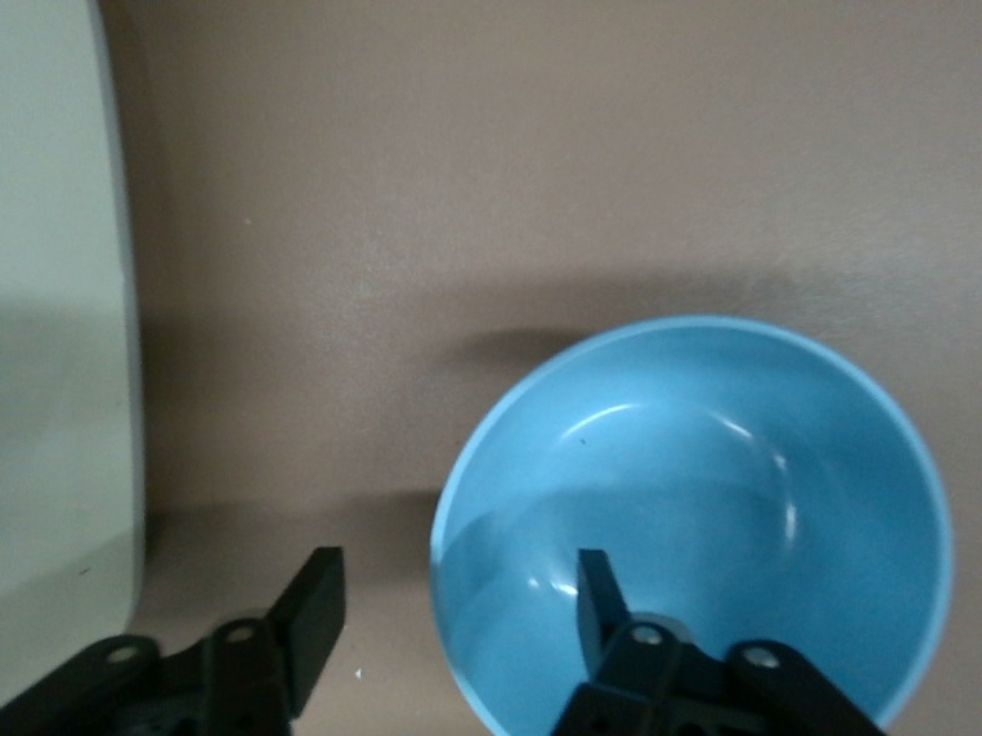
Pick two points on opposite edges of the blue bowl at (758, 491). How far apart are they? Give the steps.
Physical span ≈ 13.5 cm
Edge pixels: (433, 531), (947, 515)
Apparent span = √((947 - 433)² + (531 - 515)²) = 514 px
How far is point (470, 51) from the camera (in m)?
0.189
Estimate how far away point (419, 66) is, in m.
0.189
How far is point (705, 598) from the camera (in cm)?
19.2
